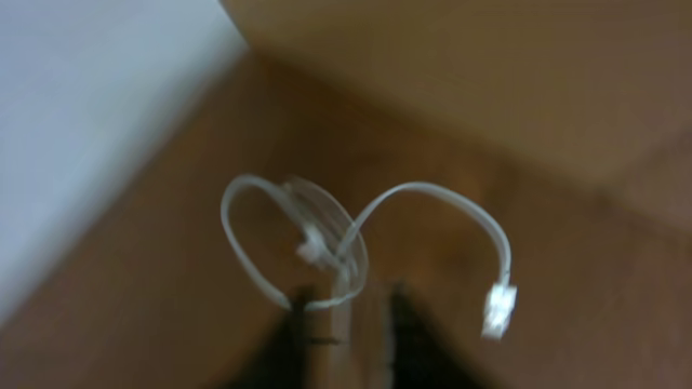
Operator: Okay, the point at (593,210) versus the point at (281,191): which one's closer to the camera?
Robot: The point at (593,210) is closer to the camera.
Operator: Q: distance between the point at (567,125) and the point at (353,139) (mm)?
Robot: 193 millimeters or so.
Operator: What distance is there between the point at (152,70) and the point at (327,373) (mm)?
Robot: It comes to 335 millimeters.
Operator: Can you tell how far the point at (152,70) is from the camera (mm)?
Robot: I'd say 356 millimeters.
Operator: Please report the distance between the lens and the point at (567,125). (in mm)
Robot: About 234 millimeters from the camera.
